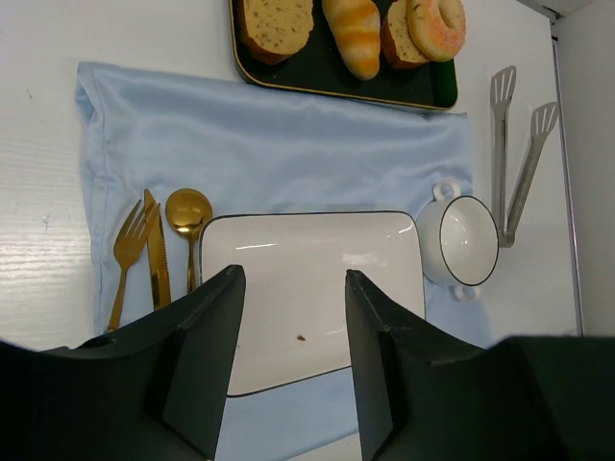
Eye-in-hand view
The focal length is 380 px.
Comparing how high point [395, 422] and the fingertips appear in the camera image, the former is lower.
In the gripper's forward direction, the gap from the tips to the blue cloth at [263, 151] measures 21.4 centimeters.
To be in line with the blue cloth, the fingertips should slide 3.8 centimeters left.
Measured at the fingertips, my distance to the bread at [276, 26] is 30.8 centimeters.
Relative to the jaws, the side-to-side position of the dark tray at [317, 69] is 1.4 centimeters right.
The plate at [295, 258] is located 21.8 centimeters from the end effector's fingertips.
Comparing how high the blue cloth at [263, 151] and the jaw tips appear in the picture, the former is higher.
